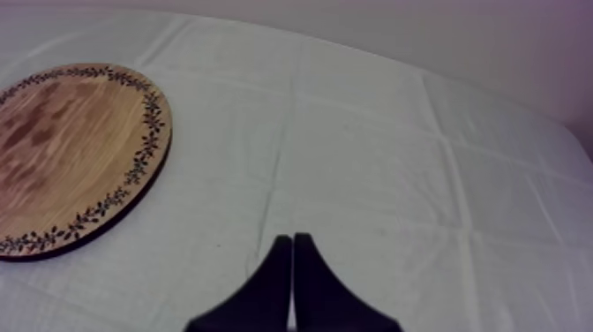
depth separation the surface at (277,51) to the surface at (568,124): 118 mm.
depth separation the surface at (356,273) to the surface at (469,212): 88 mm.
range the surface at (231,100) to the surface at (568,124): 770 mm.
